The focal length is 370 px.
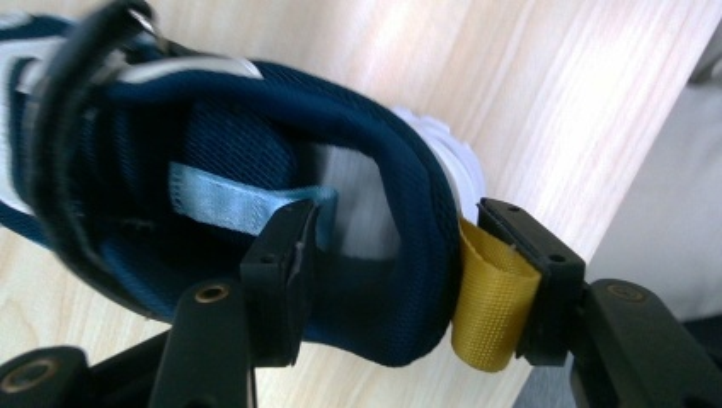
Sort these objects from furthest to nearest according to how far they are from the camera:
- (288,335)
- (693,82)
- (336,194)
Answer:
(693,82) → (336,194) → (288,335)

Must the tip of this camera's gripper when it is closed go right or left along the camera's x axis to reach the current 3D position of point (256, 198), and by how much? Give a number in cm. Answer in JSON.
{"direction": "left", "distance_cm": 4.5}

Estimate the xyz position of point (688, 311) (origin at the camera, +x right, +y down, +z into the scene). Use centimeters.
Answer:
(26.5, 8.7, 29.7)

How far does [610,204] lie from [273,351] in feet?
0.593

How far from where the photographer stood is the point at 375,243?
17.6cm

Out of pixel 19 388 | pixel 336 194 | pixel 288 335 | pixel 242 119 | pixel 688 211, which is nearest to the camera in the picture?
pixel 19 388

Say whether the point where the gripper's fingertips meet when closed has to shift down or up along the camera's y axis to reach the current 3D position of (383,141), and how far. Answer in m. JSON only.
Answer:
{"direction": "up", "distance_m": 0.023}

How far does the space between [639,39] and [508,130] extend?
2.84 inches

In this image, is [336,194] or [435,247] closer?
[435,247]

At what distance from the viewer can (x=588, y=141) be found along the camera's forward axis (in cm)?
17.7

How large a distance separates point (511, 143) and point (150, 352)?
0.540 feet

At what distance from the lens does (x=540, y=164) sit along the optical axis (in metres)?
0.178

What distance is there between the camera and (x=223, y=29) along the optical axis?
0.528ft

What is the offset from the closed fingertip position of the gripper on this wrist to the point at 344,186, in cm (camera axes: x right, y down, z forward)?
(-1.7, -1.6, 5.7)

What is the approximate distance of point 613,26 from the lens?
0.552ft

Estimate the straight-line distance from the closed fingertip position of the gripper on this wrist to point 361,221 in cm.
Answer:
6.1

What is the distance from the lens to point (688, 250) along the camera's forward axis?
26.0 cm

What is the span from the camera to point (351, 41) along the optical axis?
16.5cm

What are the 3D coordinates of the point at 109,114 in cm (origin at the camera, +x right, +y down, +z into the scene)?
(-8.4, -3.0, 12.2)

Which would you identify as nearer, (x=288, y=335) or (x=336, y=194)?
(x=288, y=335)

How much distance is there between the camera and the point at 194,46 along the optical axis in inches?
6.36

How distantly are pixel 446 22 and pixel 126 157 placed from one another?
5.58 inches

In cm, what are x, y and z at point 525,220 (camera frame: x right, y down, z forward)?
(4.1, 0.4, 9.2)

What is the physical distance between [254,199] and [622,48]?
0.178m

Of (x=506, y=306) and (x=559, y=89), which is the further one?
(x=559, y=89)

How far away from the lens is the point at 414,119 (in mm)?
169

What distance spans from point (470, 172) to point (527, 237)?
0.090m
